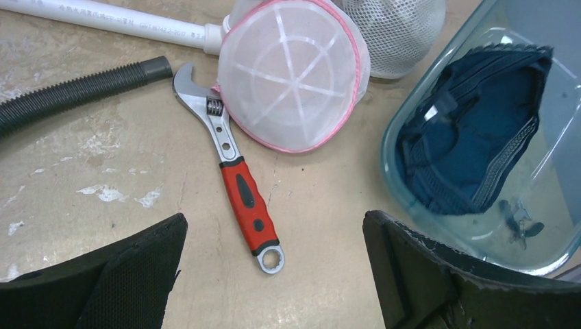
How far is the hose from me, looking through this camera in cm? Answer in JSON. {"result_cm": 26.3}
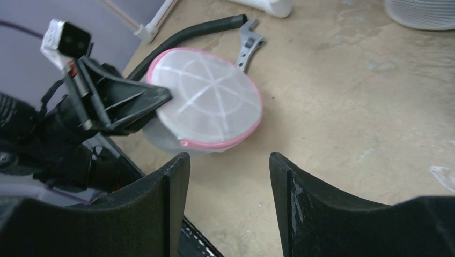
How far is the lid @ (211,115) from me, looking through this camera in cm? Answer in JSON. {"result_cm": 29.3}
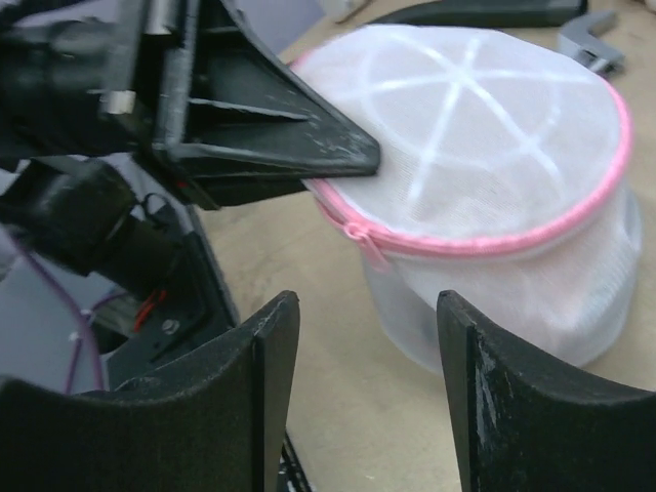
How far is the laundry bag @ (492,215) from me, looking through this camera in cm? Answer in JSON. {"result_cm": 17.3}
